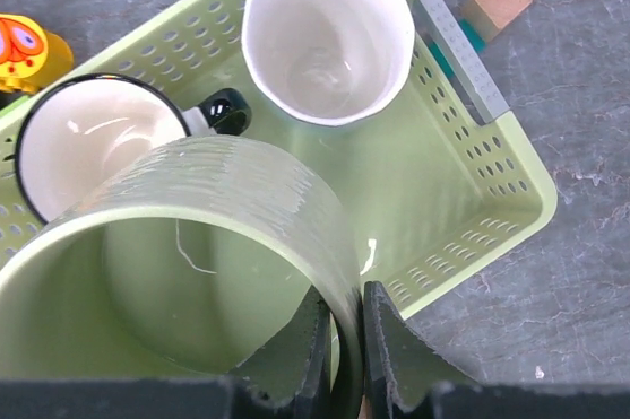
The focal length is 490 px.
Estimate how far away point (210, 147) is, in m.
0.149
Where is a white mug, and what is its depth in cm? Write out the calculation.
Position in the image: (327, 18)
Endpoints: (242, 44), (413, 44)
Apparent size = 413 - 242 = 171 px
Actual size ≈ 8.1 cm
Distance = focal length × actual size / apparent size = 490 × 8.1 / 171 = 23.2 cm
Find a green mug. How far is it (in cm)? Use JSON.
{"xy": [154, 285], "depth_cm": 17.1}
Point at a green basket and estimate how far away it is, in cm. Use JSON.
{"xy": [438, 177], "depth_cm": 34.7}
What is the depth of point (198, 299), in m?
0.178
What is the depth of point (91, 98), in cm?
24.5
